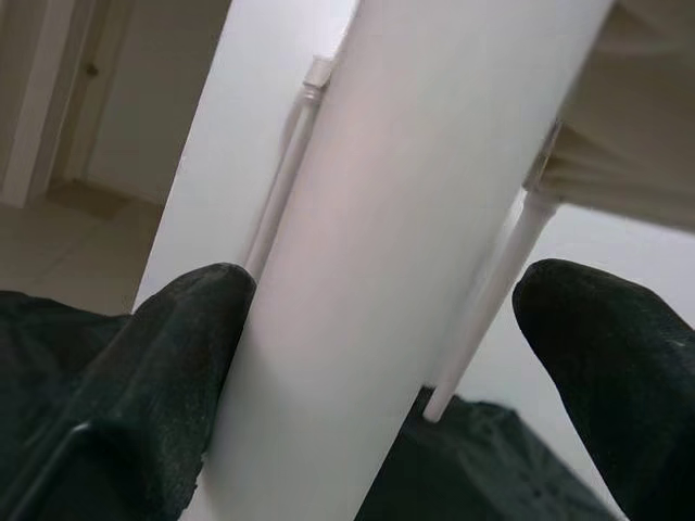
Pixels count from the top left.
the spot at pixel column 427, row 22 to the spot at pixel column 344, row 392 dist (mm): 58
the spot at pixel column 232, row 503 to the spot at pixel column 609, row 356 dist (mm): 70
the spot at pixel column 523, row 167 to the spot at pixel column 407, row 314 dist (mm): 30
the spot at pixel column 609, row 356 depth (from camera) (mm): 69
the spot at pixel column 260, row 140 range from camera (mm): 587
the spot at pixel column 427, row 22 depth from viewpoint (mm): 62
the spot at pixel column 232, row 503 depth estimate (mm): 81
